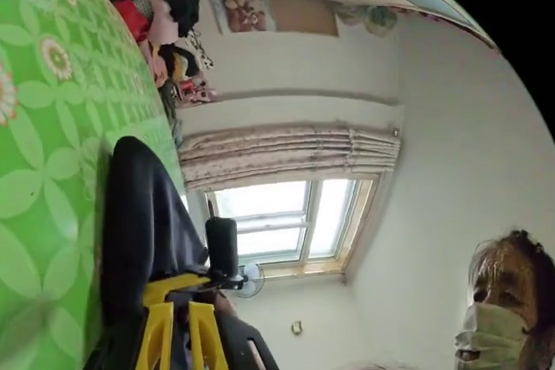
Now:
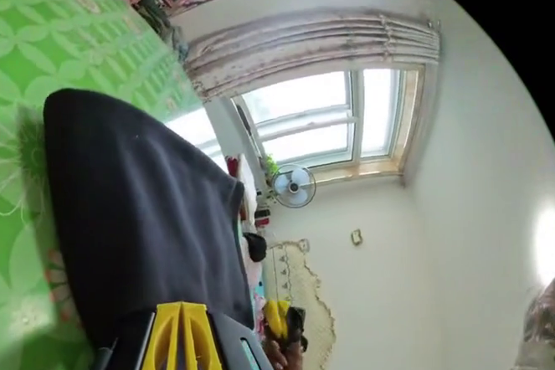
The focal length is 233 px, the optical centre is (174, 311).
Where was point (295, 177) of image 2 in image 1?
[247, 271]
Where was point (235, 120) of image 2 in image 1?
[204, 213]
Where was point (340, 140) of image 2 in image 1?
[291, 242]
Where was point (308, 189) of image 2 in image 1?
[257, 283]
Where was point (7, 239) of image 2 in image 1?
[82, 284]
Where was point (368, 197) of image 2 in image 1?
[310, 293]
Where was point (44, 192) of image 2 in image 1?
[101, 260]
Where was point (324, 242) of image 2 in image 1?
[266, 331]
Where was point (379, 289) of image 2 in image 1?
out of view
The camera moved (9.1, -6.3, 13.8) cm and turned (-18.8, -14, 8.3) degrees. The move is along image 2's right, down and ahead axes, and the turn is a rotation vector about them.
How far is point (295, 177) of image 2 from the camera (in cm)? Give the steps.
Same point in image 1: (247, 271)
Lens distortion: too large to triangulate
Estimated depth ~ 282.5 cm
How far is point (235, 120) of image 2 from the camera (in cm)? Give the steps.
Same point in image 1: (204, 213)
Lens distortion: too large to triangulate
Estimated depth ~ 249.3 cm
